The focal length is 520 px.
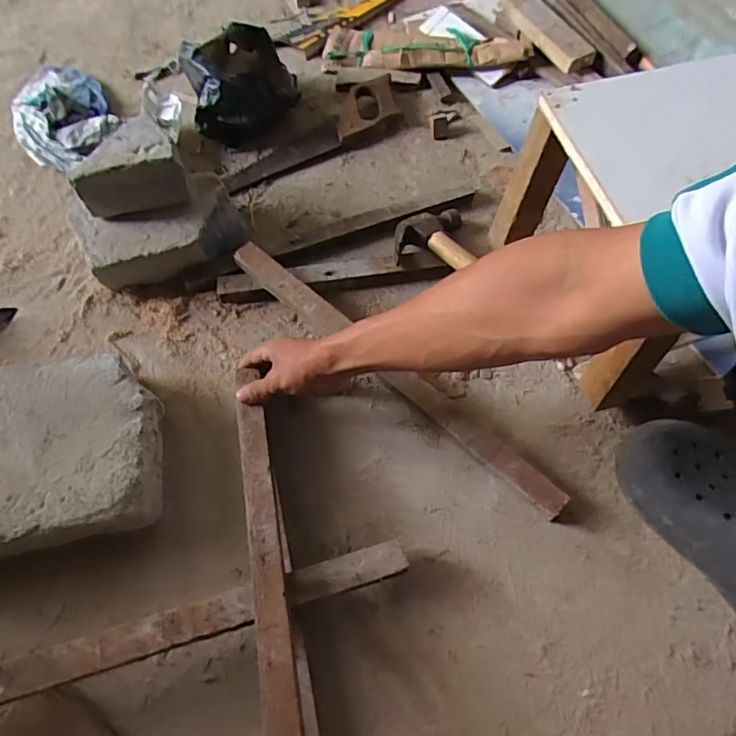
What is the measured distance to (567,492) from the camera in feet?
1.875

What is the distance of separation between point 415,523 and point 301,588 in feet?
0.460

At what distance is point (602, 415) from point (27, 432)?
63.9cm

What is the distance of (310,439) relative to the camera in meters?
0.601

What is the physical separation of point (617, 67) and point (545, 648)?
880 mm

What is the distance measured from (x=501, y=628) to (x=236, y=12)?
1086 mm

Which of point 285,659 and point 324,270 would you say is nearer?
point 285,659

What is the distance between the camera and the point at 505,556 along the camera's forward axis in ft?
1.773

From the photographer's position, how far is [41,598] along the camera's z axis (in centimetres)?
53.7

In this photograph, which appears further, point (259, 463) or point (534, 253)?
point (259, 463)

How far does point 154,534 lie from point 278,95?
619 mm

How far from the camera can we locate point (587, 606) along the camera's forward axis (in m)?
0.517

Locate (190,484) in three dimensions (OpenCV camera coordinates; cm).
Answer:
(-20.3, 13.3, 58.8)

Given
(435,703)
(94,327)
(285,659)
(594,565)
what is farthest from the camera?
(94,327)

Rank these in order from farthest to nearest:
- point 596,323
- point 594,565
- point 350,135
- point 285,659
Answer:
point 350,135 > point 594,565 > point 285,659 > point 596,323

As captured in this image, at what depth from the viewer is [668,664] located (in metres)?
0.491

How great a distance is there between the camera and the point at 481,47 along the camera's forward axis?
863mm

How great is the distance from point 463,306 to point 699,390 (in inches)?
15.04

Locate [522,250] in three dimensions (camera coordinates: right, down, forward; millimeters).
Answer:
(105, -80, 350)

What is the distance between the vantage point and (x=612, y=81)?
54.8cm

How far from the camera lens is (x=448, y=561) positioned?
539 mm

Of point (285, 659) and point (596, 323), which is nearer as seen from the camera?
point (596, 323)

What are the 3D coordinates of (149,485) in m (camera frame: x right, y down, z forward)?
(-0.227, 0.122, 0.535)
